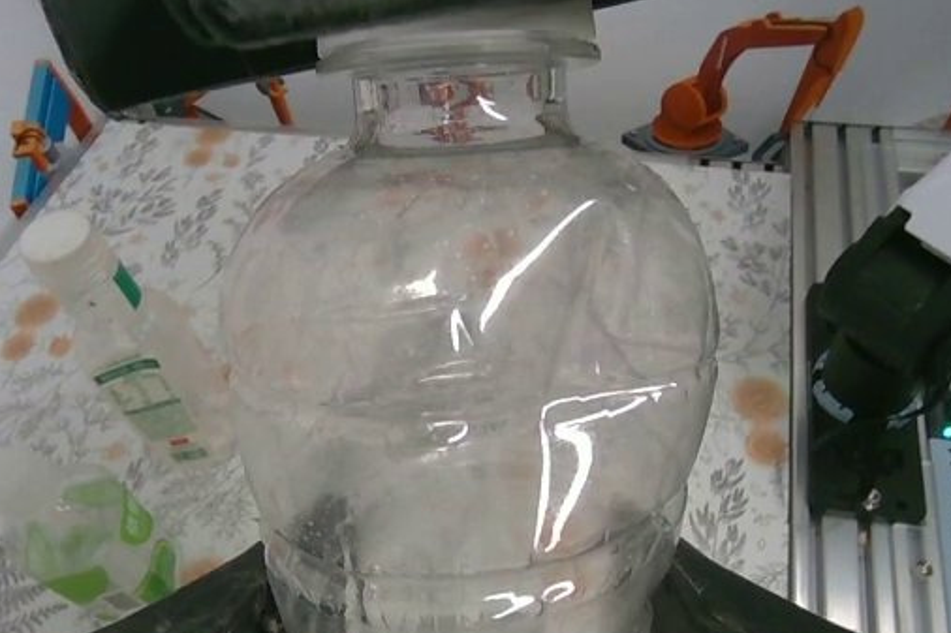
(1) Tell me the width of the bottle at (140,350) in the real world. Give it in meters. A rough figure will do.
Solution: 0.06 m wide.
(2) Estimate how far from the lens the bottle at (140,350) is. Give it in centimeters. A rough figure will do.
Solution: About 44 cm from the camera.
